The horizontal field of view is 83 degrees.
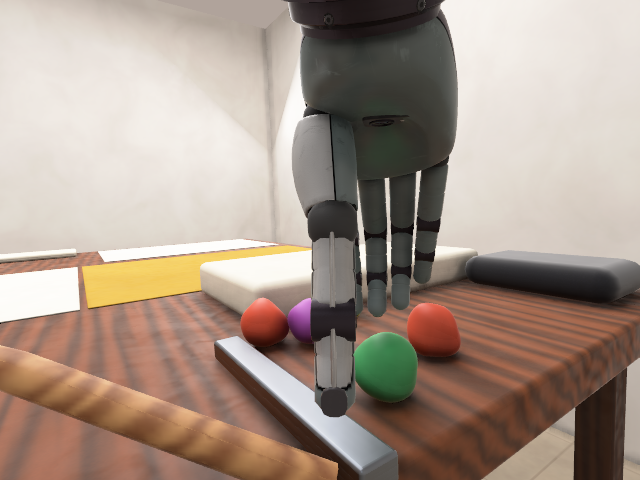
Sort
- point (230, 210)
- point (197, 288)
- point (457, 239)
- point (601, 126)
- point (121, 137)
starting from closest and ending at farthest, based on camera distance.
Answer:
point (197, 288), point (601, 126), point (457, 239), point (121, 137), point (230, 210)

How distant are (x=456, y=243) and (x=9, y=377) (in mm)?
1710

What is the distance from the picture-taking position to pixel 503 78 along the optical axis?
1450mm

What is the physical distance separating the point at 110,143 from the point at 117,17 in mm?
853

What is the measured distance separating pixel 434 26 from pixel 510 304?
458mm

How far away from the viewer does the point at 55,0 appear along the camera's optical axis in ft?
7.452

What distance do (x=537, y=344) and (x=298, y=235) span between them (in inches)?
101.09

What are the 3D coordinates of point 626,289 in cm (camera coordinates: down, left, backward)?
(6.5, -40.2, -47.6)

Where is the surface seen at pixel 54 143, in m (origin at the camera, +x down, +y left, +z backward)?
(-0.613, 1.688, -2.306)

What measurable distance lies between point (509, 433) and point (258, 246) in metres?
1.196

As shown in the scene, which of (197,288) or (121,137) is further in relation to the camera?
(121,137)

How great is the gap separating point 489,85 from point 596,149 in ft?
1.623

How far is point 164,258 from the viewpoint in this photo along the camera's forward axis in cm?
113.1

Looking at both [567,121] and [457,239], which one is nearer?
[567,121]

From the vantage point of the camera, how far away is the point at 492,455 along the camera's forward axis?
25.3 cm

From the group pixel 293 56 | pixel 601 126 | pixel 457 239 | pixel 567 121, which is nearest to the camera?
pixel 601 126

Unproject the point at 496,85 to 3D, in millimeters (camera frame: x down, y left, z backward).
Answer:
(-629, -718, -1476)

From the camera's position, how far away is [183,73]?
8.912 feet

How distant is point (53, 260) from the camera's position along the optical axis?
1.219 meters

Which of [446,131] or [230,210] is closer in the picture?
[446,131]

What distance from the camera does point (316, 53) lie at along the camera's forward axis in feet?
0.452

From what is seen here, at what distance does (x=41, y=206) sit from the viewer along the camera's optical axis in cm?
228.6

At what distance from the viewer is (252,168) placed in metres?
3.063
